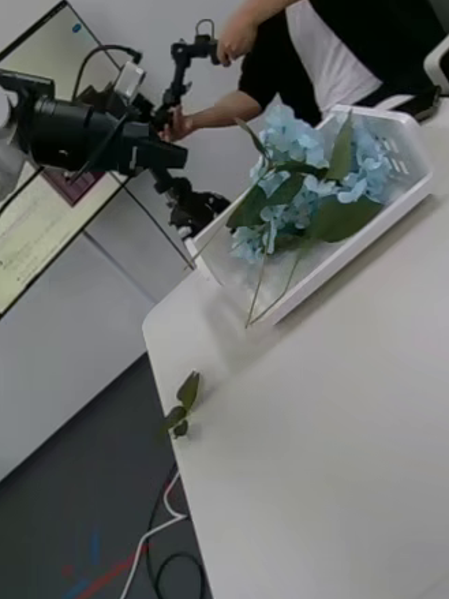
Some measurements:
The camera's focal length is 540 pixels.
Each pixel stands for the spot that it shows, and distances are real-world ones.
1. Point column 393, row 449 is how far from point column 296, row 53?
1.29 m
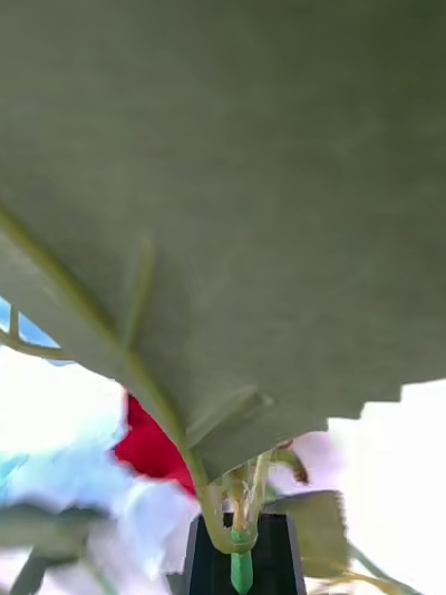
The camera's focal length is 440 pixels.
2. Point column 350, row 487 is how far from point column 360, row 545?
0.03 m
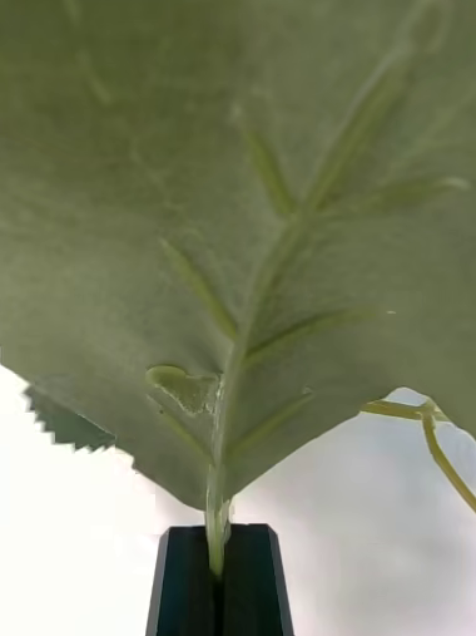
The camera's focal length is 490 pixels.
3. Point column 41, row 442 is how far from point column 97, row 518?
0.05 m
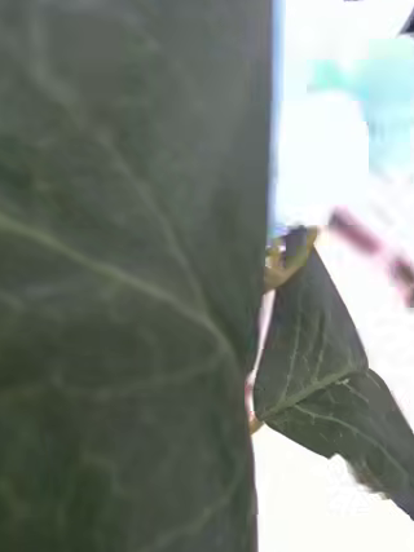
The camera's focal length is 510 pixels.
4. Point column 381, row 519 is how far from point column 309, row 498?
0.07 m
